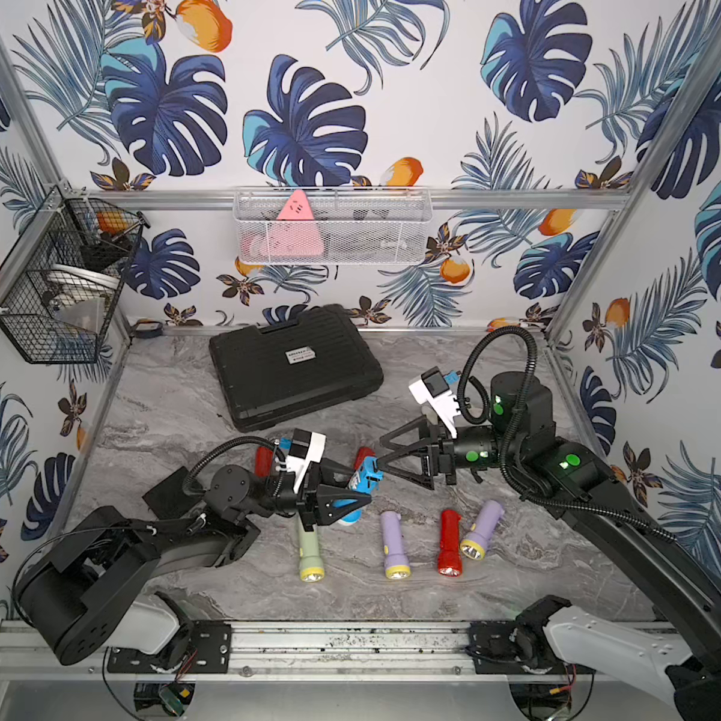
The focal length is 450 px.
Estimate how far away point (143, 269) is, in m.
1.13
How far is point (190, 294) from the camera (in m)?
1.20
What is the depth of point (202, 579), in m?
0.83
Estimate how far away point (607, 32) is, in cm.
74.5
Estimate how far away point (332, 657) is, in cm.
75.6
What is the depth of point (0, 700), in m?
0.72
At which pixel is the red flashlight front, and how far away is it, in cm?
(450, 562), 82.3 cm
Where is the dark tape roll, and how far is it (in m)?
(148, 328), 1.231 m
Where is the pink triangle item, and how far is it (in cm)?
(295, 234), 91.2 cm
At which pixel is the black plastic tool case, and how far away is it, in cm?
(271, 372), 106.8 cm
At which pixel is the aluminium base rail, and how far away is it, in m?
(264, 651), 0.772 m
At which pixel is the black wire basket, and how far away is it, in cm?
(52, 301), 85.4 cm
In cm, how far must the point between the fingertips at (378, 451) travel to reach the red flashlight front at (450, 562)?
33.0
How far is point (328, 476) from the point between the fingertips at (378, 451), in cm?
9.2
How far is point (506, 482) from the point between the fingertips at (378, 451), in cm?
17.4
